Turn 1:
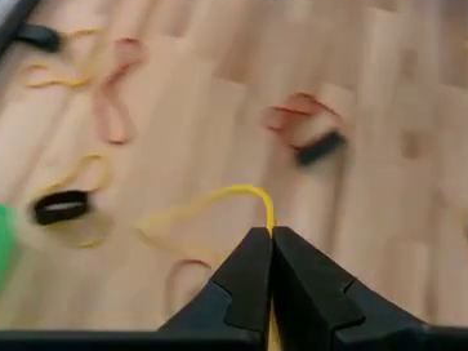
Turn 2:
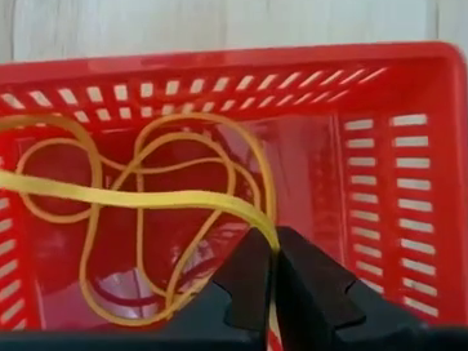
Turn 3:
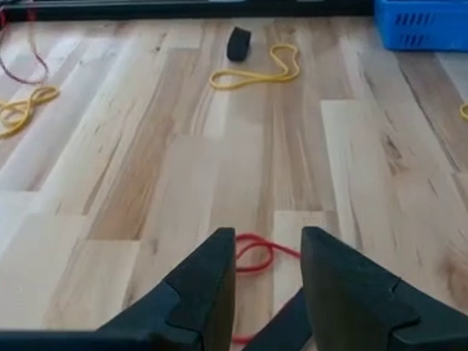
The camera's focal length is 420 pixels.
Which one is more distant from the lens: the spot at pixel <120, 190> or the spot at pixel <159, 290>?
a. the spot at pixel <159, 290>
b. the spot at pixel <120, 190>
b
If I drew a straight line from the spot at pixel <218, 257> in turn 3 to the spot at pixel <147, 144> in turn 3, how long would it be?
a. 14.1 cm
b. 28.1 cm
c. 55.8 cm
b
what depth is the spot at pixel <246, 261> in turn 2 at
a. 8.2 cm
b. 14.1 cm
a
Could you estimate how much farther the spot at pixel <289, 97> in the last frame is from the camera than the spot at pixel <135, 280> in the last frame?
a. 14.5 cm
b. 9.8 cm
a
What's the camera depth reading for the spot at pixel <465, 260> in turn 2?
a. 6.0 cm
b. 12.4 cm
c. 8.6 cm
b
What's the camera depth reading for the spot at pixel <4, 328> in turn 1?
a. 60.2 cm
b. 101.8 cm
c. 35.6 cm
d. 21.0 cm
c
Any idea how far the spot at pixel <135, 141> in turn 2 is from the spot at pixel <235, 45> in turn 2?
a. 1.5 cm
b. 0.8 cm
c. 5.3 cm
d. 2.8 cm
c
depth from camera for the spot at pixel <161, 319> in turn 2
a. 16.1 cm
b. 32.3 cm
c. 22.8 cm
a
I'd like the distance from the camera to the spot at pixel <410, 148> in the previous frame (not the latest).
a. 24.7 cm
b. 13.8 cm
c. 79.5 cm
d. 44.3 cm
b
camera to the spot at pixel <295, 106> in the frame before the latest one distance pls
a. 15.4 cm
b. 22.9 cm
a
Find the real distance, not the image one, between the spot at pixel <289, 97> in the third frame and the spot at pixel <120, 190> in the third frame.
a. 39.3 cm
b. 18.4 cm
b
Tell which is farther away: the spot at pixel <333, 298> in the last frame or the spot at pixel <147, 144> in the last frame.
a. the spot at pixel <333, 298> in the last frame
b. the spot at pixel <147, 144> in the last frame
b
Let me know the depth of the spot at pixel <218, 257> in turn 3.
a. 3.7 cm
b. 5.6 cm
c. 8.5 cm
c
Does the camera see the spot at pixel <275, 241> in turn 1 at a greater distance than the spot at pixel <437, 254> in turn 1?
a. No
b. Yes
a
